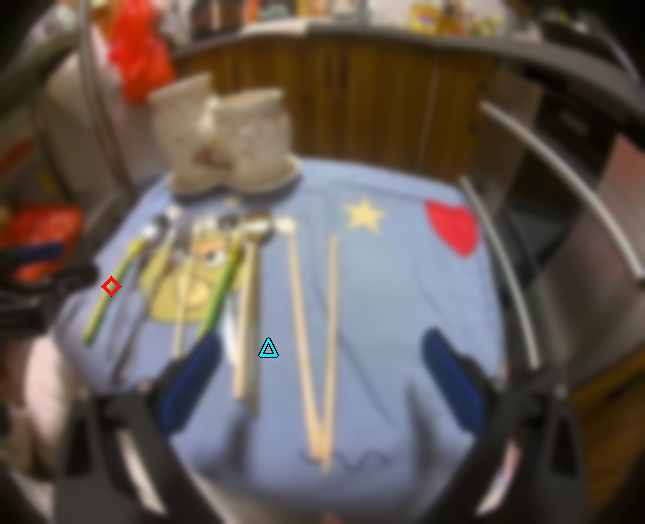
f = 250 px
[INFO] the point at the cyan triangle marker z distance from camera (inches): 6.7
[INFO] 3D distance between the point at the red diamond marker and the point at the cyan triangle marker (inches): 7.4
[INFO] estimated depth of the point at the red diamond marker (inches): 7.6
